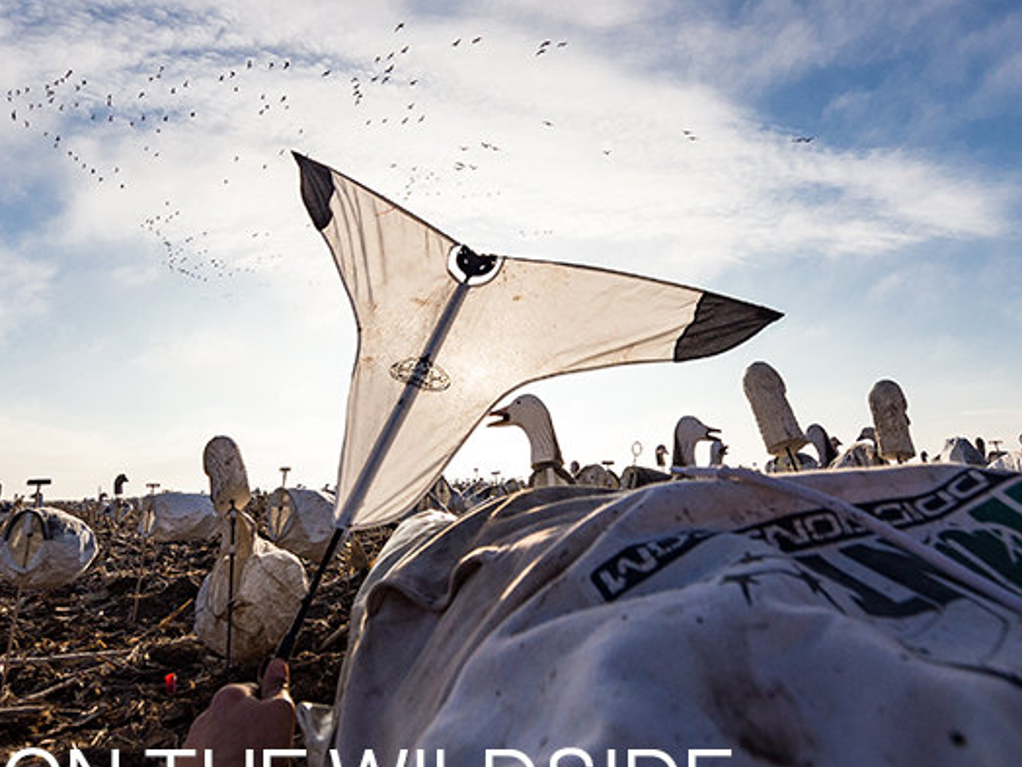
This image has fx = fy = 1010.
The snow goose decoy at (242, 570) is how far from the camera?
Approx. 2.55 m.
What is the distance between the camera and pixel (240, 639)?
Approx. 2.44 m.
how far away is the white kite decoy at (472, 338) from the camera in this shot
Approx. 2.00 m.
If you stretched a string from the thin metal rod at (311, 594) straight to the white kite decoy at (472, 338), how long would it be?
Approx. 0.57 m.
